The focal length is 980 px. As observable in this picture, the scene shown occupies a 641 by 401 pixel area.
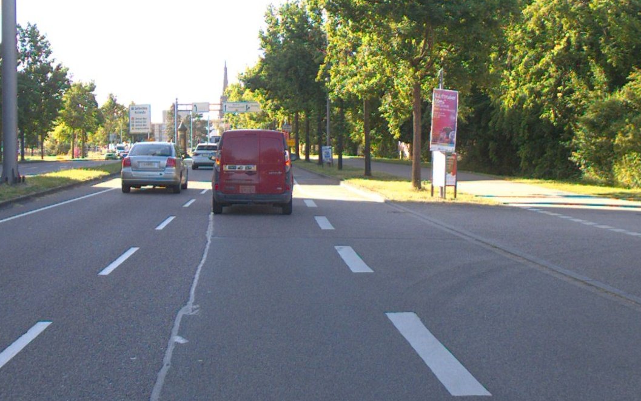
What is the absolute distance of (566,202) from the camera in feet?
80.2

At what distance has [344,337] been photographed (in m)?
7.88

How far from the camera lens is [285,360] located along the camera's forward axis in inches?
280

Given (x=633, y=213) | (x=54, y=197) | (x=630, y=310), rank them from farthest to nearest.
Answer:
1. (x=54, y=197)
2. (x=633, y=213)
3. (x=630, y=310)

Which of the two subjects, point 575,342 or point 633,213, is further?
point 633,213

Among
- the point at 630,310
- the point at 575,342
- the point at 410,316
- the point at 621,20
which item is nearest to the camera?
the point at 575,342

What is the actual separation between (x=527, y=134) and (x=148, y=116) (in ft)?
120

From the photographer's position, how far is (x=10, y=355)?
22.9 ft

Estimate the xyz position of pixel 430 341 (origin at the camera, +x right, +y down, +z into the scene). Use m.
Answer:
(0.86, 1.05, 7.81)

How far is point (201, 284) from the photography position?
1072 centimetres

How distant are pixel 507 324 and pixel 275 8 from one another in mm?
71636

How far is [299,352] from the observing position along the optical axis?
725 centimetres

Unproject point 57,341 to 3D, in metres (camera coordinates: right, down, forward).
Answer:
(-2.02, 1.03, 7.50)

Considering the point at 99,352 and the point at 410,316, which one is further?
the point at 410,316

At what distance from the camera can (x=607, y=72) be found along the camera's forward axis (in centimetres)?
3975

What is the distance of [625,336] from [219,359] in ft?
11.2

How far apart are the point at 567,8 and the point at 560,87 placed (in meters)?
3.02

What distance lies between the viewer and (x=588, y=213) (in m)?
21.3

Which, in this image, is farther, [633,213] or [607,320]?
[633,213]

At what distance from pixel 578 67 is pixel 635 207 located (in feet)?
71.8

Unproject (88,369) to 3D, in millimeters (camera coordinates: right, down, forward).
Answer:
(-1566, 1081, 6593)

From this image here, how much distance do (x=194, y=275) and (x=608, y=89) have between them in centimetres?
3054

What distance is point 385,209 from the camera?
22.9 m
